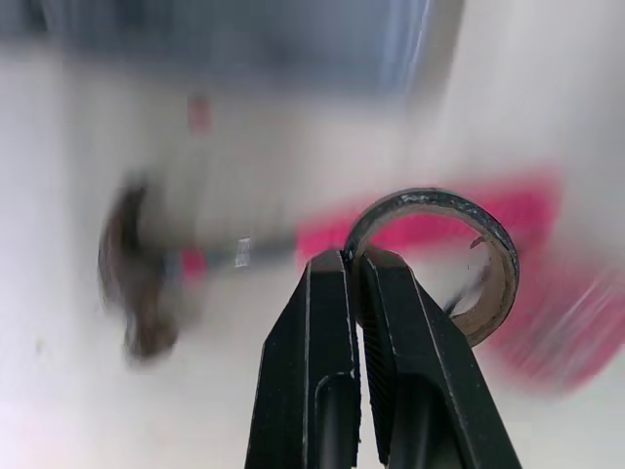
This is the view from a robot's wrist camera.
Need the closer of point 387,149 and point 403,285 to the camera. Point 403,285.
Estimate the distance between the camera and point 357,29. About 12.7 cm.
Tell me how far it is between point 301,284 and point 355,73. About 8.6 cm.
Of the two, point 355,73 and point 301,284, which one is farther back? Point 355,73.
